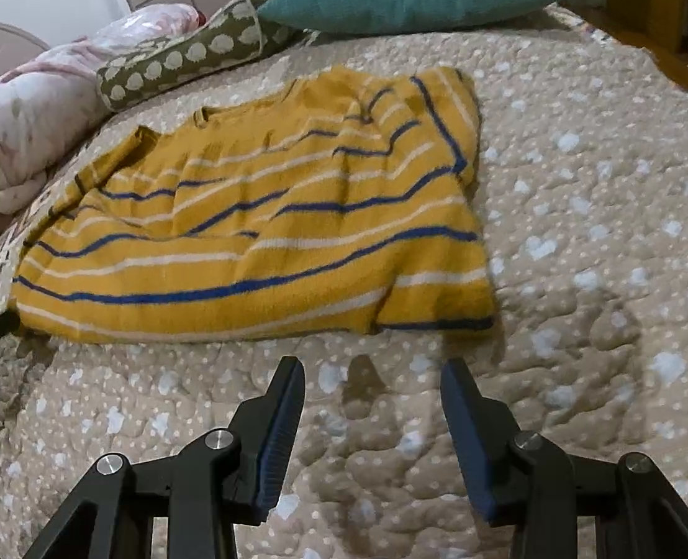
The spotted olive bolster at pixel column 192, row 53 — depth in cm? 51.4
The spot at pixel column 588, row 525 — depth in cm? 9.9
The spot at pixel column 527, row 115 — depth in cm? 26.5
The spot at pixel column 348, row 354 — depth in cm? 17.4
The spot at pixel column 315, row 8 — depth in cm? 42.1
The spot at pixel column 584, row 445 — depth in cm? 11.8
